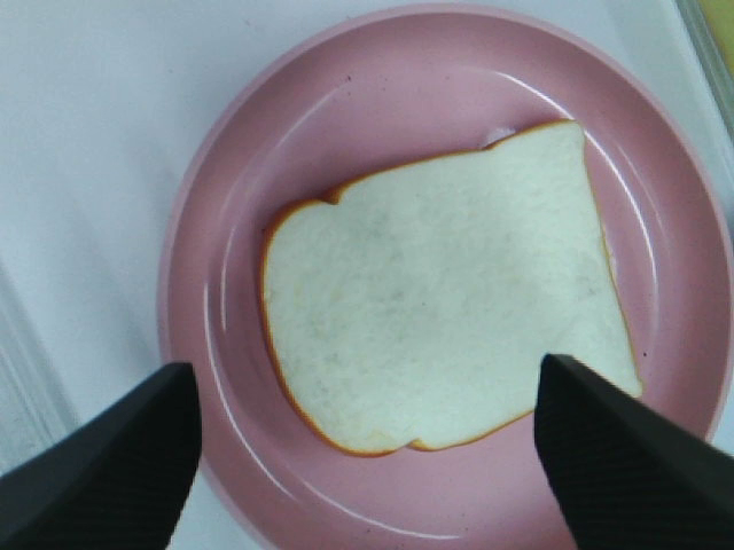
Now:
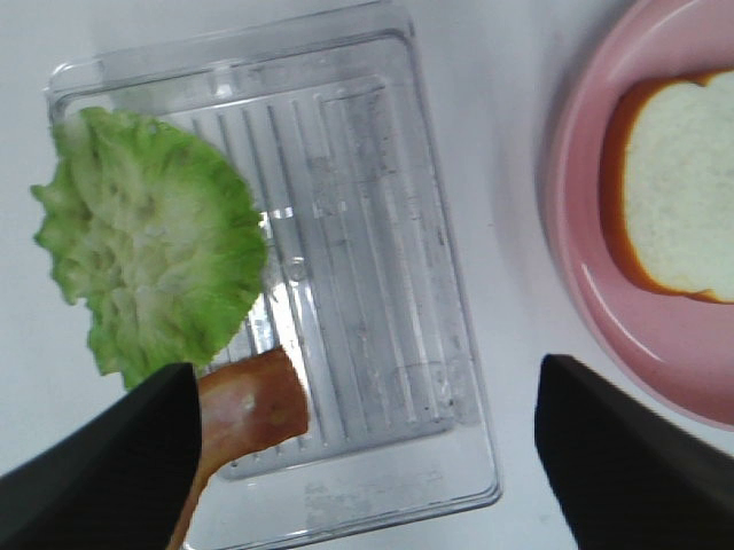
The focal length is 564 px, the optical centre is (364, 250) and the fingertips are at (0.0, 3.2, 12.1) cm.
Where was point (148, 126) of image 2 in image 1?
out of view
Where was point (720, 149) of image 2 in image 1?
[376, 271]
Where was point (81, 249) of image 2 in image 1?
out of view
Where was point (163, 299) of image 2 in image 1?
out of view
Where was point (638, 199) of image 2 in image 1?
[295, 355]
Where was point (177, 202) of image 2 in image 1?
out of view
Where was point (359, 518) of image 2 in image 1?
out of view
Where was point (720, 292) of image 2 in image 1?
[429, 439]
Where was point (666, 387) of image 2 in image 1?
out of view
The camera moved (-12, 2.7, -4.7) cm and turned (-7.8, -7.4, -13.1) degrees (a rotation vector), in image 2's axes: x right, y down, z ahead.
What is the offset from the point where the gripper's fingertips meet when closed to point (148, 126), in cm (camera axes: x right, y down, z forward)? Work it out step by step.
Same point in image 1: out of view, so can't triangulate
Depth by eye ≈ 23.3 cm
Right of the camera = (x - centre x) × depth / focal length = (148 - 364) × 23.3 / 564 = -8.9 cm
Down from the camera = (y - centre y) × depth / focal length = (126 - 250) × 23.3 / 564 = -5.1 cm
Offset = (right, down, depth) - fingertips = (-8.9, -5.1, 23.3) - (0.0, 3.2, 12.1) = (-8.9, -8.3, 11.2) cm
Between the fingers? no
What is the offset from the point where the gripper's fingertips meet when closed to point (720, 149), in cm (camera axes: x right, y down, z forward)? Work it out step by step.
Same point in image 1: (376, 271)
Lens distortion: small
Corrected for the turn = (376, 271) rotated by (7.8, 7.4, 13.1) degrees = (453, 205)
Shift in x = 453 - 720 = -267 px
Pixels from centre = 453 - 364 = 89 px
Depth = (focal length × move right - pixels from centre × move ahead) / shift = (564 × (-12) - 89 × (-4.7)) / (-267) = (-6768 - (-418.3)) / (-267) = -6349.7 / (-267) = 23.8 cm
Right of the camera ≈ 14.8 cm
Down from the camera ≈ -4.2 cm
Offset = (right, down, depth) - fingertips = (14.8, -4.2, 23.8) - (0.0, 3.2, 12.1) = (14.8, -7.4, 11.7) cm
Between the fingers? no
